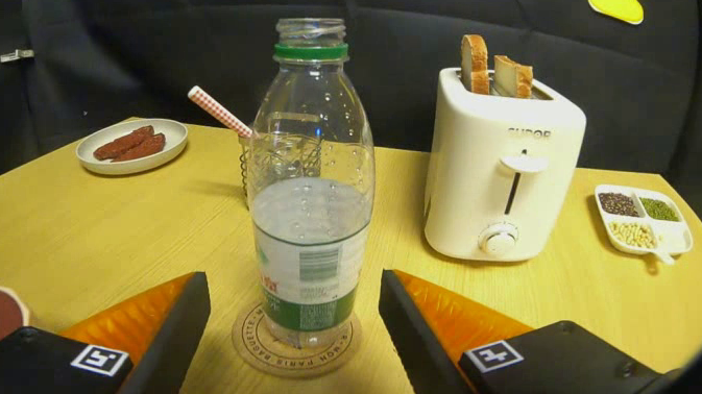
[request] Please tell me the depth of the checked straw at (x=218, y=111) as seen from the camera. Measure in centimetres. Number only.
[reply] 26.8
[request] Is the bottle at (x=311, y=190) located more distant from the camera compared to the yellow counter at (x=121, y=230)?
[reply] nope
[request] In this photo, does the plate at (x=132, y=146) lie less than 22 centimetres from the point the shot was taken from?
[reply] nope
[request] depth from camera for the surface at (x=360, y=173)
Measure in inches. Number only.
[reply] 5.9
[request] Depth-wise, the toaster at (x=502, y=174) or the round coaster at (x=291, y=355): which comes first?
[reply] round coaster
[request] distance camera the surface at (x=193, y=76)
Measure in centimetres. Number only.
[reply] 60.5
